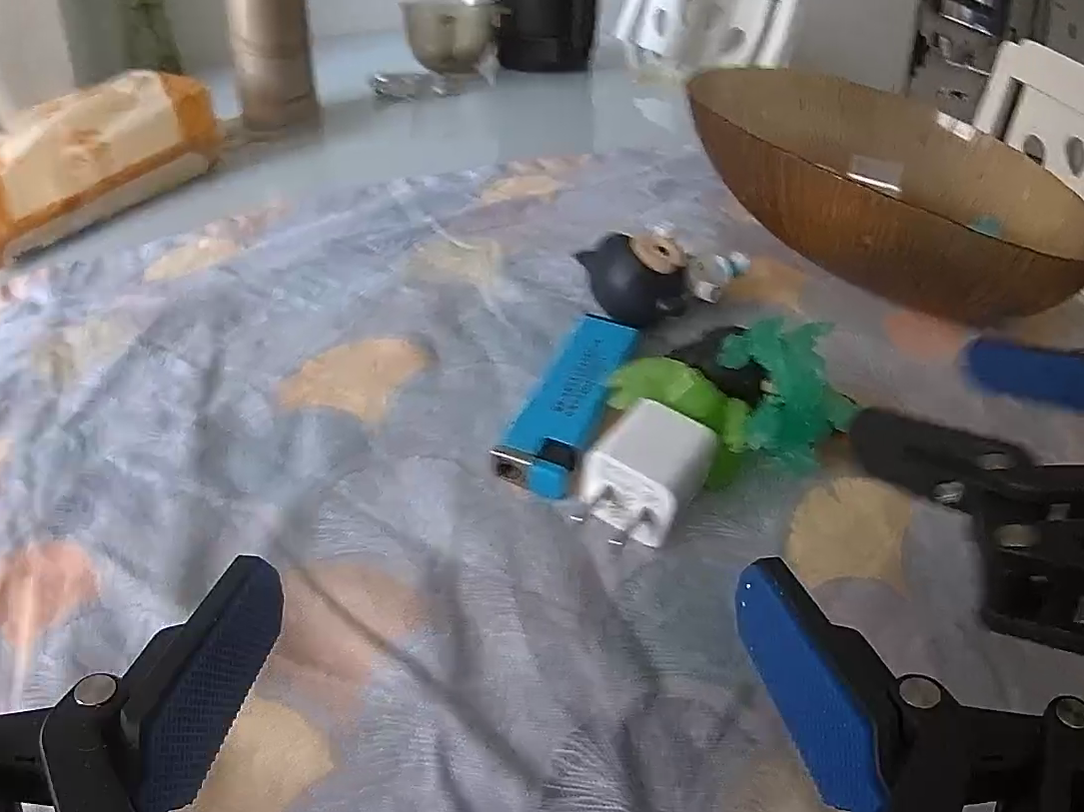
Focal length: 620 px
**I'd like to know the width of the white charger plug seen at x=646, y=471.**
0.030m.

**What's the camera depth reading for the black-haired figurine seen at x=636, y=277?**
0.223m.

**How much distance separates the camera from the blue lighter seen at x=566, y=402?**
0.197m.

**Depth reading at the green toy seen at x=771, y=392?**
0.175m.

